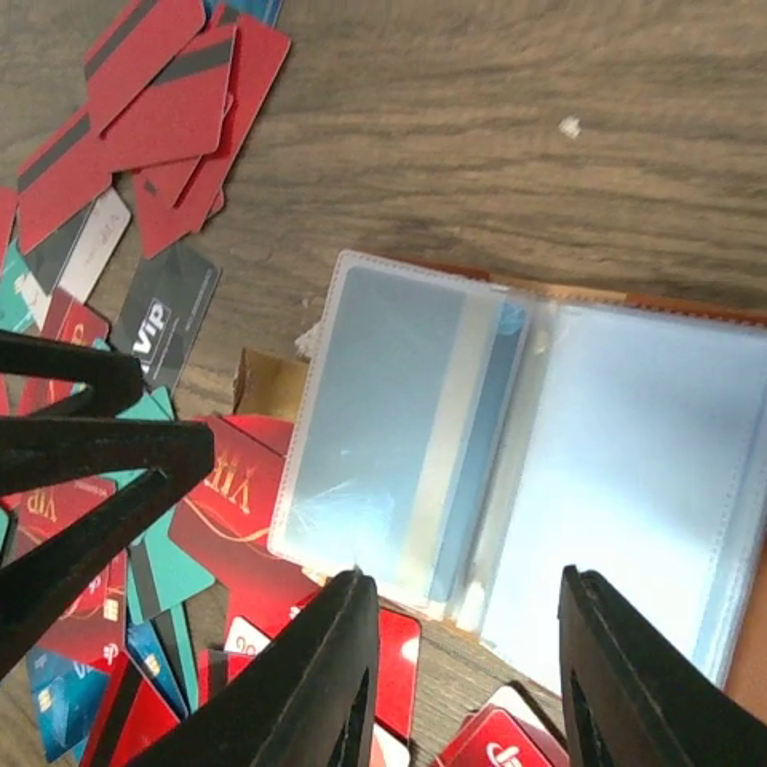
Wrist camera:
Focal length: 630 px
Question: Cutting away the image from the bottom up, is the glossy red card @ x=170, y=123 gone before the black VIP card @ x=174, y=283?
Answer: No.

Question: Which half of the frame is the worse place to drop a tool that must not touch the glossy red card @ x=170, y=123, right or left?
Answer: Left.

Question: After a horizontal flip (left swapped with right), which half of the image would the red VIP card @ x=152, y=31 be in, right or left?
Answer: Right.

